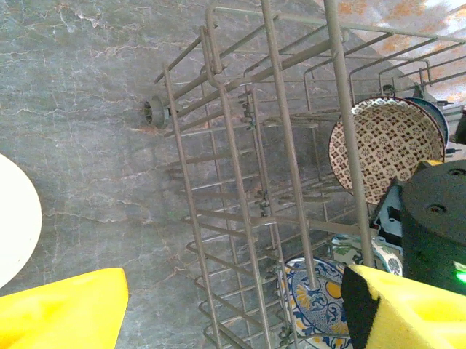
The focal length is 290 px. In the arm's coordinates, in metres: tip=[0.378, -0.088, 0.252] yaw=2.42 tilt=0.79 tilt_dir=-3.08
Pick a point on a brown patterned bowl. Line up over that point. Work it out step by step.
Brown patterned bowl: at (397, 134)
Going straight down, the gripper lands at: (98, 225)
Error right in the image ≈ 0.278 m
Error up in the image ≈ 0.094 m
Image right, in the arm's axes = (cos(yaw), sin(yaw)) = (cos(2.42), sin(2.42)) = (-0.751, 0.661)
Image up, in the arm's axes = (-sin(yaw), cos(yaw)) = (-0.661, -0.751)
Move = error right × image right + error up × image up = 0.278 × (-0.751, 0.661) + 0.094 × (-0.661, -0.751) = (-0.271, 0.113) m
Target = tip + move = (0.378, -0.088) + (-0.271, 0.113) = (0.107, 0.025) m
Length of the move = √((-0.271)² + 0.113²) = 0.294 m
Lined up before moving (within 0.02 m)? 0.294 ≥ 0.02, so no
